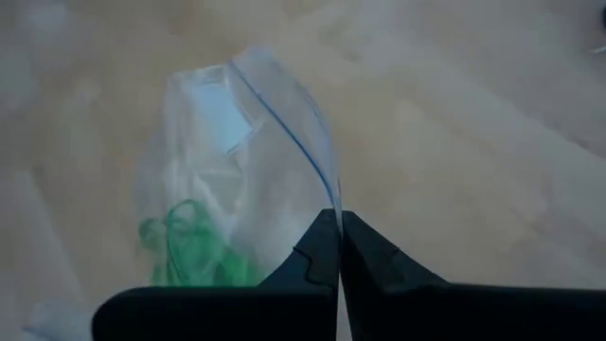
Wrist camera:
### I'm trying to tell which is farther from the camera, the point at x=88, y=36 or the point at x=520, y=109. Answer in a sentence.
Between the point at x=520, y=109 and the point at x=88, y=36, the one that lies farther from the camera is the point at x=88, y=36.

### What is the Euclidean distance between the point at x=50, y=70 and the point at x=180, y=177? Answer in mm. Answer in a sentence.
In the real scene, the point at x=50, y=70 and the point at x=180, y=177 are separated by 223 mm, point to point.

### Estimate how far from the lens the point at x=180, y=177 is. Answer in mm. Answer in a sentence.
The distance between the lens and the point at x=180, y=177 is 233 mm.

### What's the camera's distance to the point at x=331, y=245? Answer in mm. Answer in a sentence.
In camera coordinates, the point at x=331, y=245 has a depth of 76 mm.

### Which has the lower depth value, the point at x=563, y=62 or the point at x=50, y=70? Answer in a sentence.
The point at x=563, y=62 and the point at x=50, y=70 differ in depth, and the closer of them is the point at x=563, y=62.

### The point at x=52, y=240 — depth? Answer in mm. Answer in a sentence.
The distance from the camera to the point at x=52, y=240 is 236 mm.

